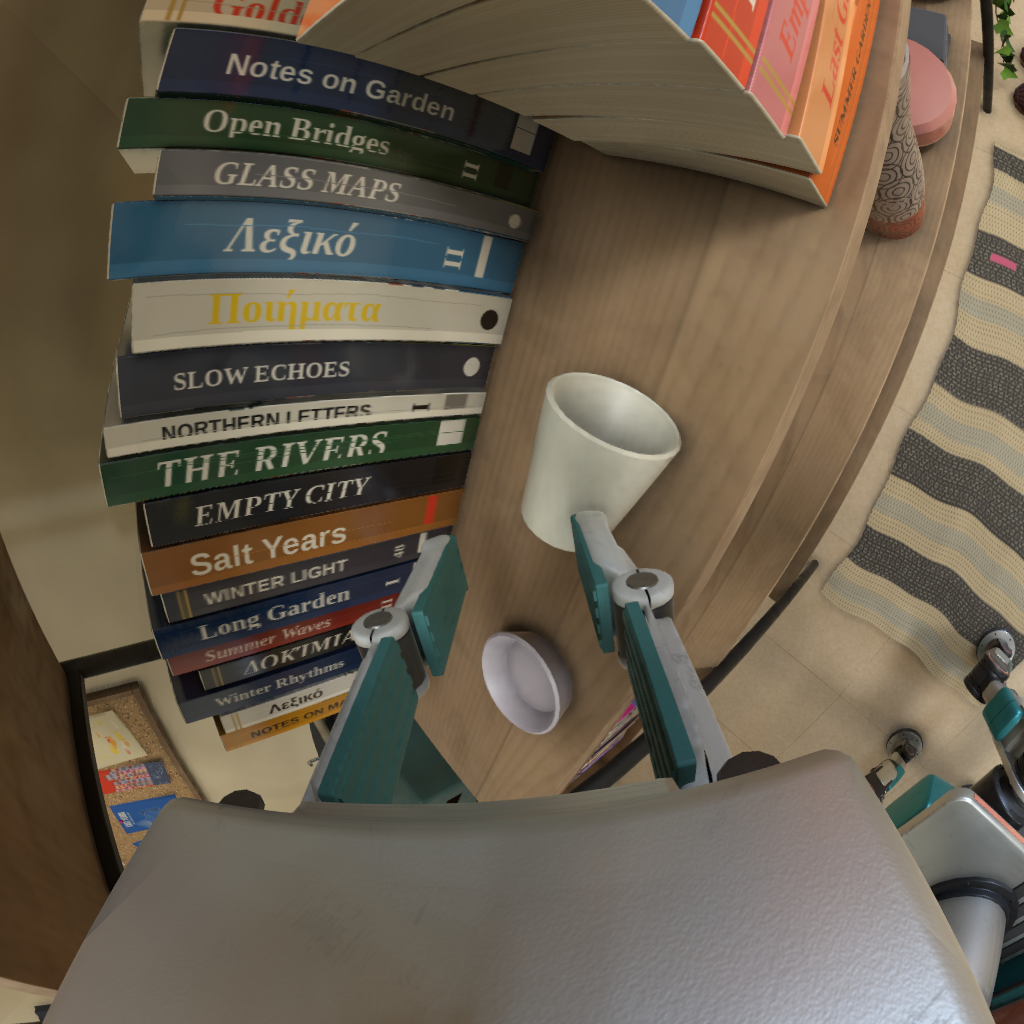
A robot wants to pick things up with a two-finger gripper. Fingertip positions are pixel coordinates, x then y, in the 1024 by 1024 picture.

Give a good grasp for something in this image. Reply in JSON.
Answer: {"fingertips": [[504, 615], [570, 733]]}

